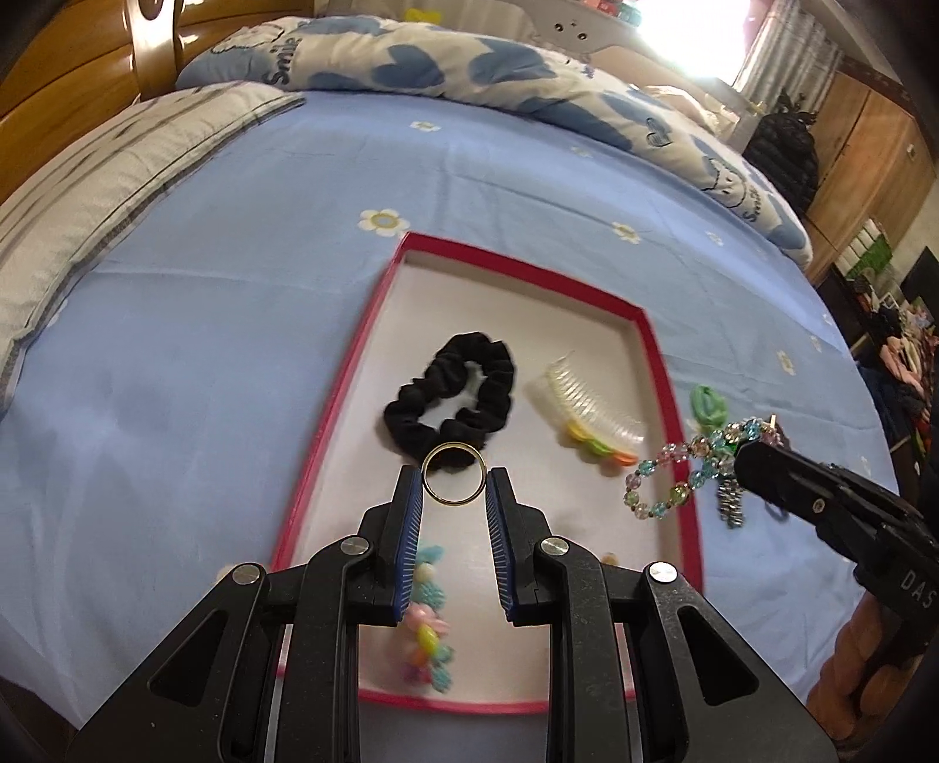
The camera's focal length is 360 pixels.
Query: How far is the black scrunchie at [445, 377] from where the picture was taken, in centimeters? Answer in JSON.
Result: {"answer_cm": 19.7}
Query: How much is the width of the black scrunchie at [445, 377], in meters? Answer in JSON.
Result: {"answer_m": 0.048}
